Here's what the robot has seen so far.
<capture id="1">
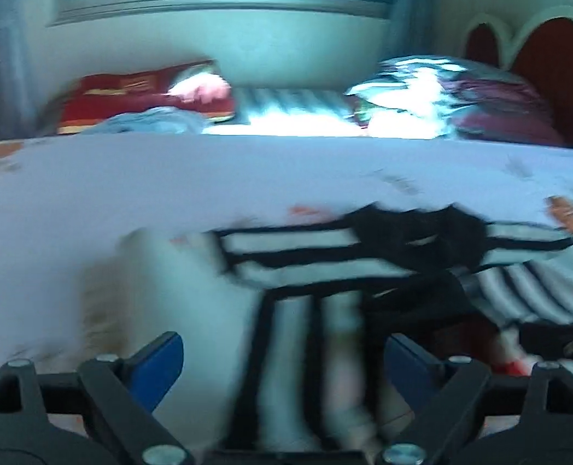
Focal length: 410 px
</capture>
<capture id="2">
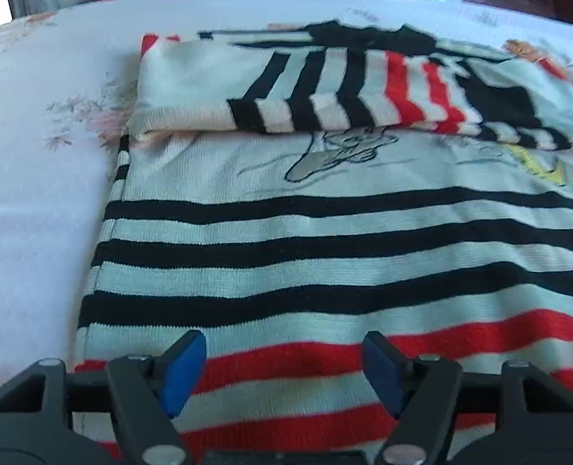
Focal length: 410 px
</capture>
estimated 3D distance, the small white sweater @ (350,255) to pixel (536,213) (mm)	139
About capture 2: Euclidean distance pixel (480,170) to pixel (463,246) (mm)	84
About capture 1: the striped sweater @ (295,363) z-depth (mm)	235
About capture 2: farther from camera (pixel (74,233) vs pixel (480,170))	pixel (480,170)
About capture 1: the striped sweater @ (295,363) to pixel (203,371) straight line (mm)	55
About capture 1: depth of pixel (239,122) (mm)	1389
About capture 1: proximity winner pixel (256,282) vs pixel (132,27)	pixel (256,282)
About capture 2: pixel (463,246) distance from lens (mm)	210
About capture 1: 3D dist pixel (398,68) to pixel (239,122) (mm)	593
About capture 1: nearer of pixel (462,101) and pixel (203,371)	pixel (203,371)
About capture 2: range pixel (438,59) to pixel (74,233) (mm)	375
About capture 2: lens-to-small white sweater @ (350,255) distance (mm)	210
